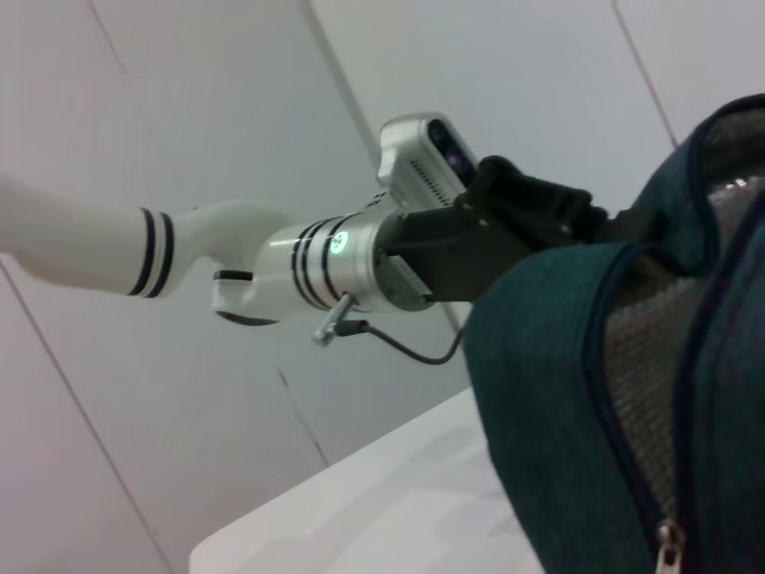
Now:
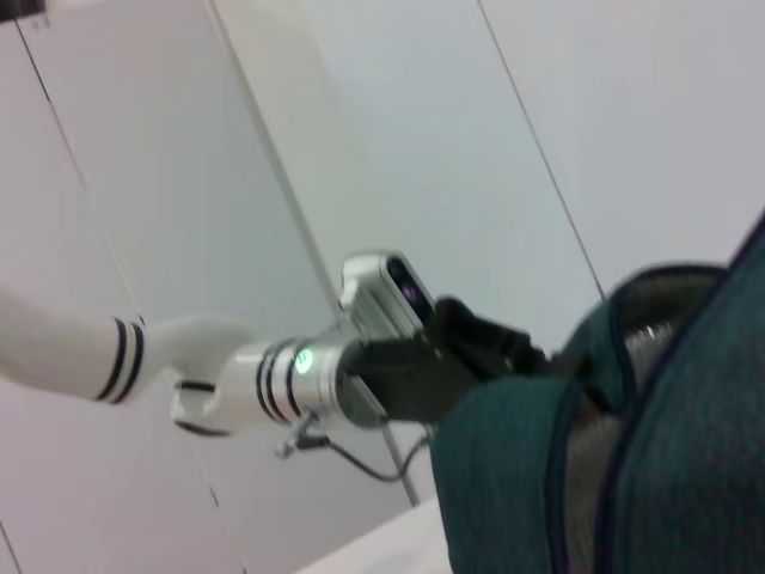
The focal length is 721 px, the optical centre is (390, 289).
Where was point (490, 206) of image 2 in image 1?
[547, 57]
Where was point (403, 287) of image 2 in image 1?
[447, 154]
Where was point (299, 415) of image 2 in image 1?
[338, 300]
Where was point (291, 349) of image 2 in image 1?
[326, 230]
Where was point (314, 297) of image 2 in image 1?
[366, 176]
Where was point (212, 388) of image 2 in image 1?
[249, 276]
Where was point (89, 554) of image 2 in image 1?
[170, 436]
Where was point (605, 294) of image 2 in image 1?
[679, 148]
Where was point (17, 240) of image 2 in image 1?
[64, 137]
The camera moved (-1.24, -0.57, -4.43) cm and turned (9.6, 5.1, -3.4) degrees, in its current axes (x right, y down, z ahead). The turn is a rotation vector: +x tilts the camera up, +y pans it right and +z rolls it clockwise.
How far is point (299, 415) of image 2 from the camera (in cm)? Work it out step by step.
In image 1: (338, 300)
Lens distortion: small
Without the rotation = (338, 300) rotated by (-9.6, -5.1, 3.4) degrees = (267, 418)
Disparity in x = 267 - 299 = -32 px
Pixels from centre = 267 - 390 = -123 px
Depth = (focal length * move right - pixels from centre * move ahead) / disparity = (721 * (-1.24) - (-123) * (-4.43)) / (-32) = (-894.04 - 544.89) / (-32) = -1438.93 / (-32) = 45.0 cm
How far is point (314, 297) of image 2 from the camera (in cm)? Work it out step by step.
In image 1: (366, 176)
Lens distortion: small
Without the rotation = (366, 176) rotated by (-9.6, -5.1, 3.4) degrees = (305, 294)
Disparity in x = 305 - 314 = -9 px, too small to triangulate
Estimated depth: about 146.6 cm
